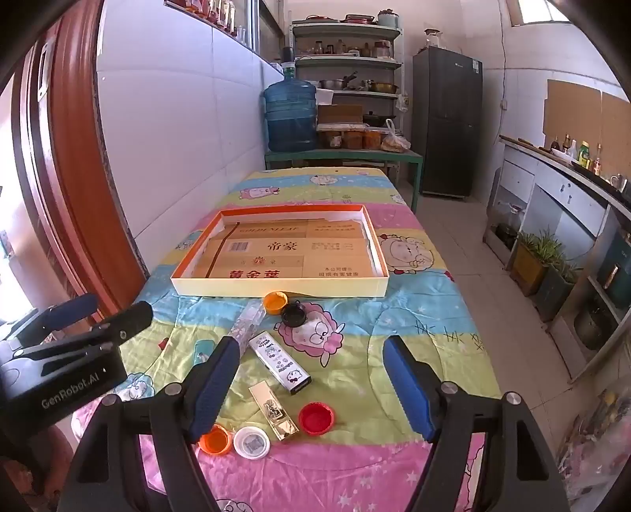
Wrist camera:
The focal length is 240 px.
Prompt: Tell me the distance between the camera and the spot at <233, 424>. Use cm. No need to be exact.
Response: 19 centimeters

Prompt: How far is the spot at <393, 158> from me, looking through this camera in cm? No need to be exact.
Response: 107 centimeters

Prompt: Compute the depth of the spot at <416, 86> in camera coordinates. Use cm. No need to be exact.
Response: 156 centimeters

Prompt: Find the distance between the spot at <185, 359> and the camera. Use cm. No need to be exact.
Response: 24 centimeters

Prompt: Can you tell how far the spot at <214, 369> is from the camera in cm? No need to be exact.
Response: 9 centimeters

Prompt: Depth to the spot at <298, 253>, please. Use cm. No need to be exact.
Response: 39 centimeters

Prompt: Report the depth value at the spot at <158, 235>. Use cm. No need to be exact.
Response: 39 centimeters

